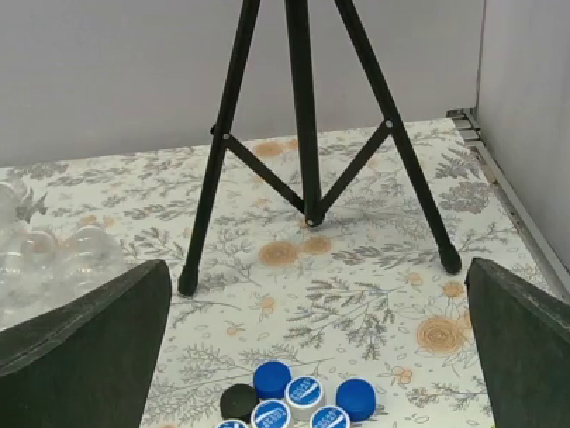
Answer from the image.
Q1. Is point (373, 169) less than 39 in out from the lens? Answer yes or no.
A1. yes

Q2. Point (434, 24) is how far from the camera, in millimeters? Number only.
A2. 684

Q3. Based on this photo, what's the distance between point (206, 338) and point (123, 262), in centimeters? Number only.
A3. 14.3

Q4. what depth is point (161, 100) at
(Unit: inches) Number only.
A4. 28.8

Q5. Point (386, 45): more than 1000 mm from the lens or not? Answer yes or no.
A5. no

